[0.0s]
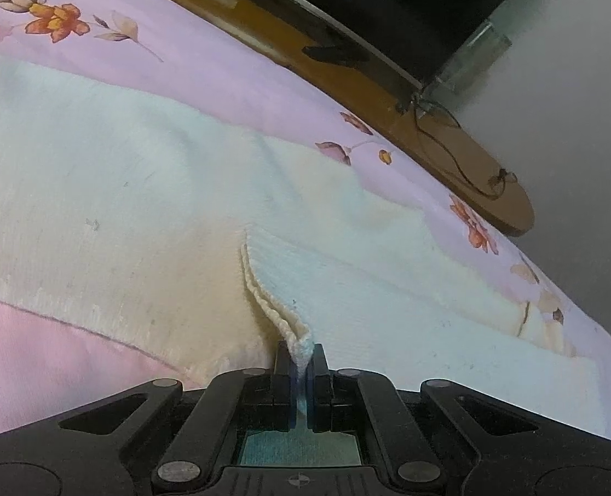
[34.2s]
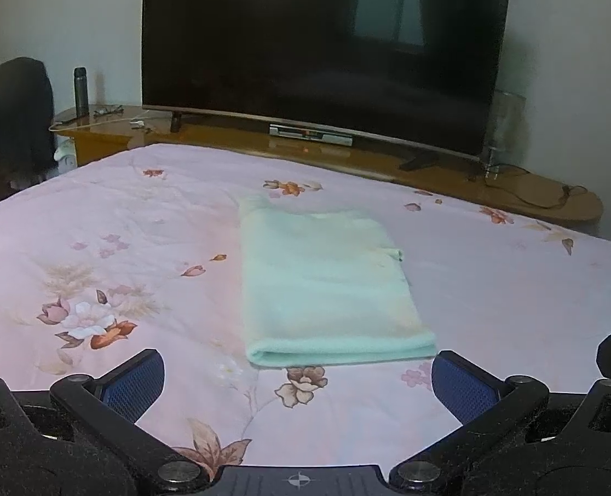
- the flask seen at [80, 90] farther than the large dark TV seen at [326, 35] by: 434 millimeters
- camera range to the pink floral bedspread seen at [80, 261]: 445 millimeters
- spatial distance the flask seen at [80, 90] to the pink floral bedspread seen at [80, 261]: 1466 millimeters
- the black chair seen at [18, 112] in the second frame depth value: 1714 millimeters
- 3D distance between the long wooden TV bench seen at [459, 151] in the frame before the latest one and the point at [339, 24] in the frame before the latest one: 372 millimeters
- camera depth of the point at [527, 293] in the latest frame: 479 millimeters
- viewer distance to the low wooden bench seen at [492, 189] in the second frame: 1061 millimeters
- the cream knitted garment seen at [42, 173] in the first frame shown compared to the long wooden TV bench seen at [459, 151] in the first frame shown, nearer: the cream knitted garment
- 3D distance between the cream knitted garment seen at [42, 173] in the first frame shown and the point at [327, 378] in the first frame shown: 125 millimeters
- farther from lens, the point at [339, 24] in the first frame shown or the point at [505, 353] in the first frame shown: the point at [339, 24] in the first frame shown
